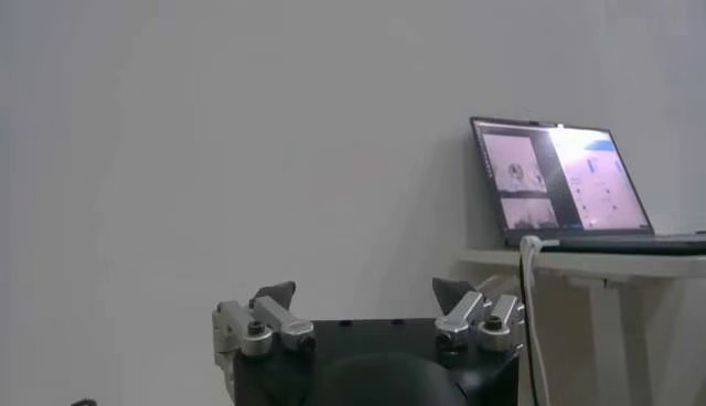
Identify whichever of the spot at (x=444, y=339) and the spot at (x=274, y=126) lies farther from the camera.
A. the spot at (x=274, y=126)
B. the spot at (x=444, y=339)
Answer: A
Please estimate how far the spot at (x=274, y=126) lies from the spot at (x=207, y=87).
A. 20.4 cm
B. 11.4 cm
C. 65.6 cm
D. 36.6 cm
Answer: B
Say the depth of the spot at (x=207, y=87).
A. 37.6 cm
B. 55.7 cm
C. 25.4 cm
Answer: B
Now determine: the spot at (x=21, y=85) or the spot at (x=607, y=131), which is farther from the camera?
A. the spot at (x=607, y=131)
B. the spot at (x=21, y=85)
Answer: A
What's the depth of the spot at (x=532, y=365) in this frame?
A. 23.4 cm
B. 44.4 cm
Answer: B
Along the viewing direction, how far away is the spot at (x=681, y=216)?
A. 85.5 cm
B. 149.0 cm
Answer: A
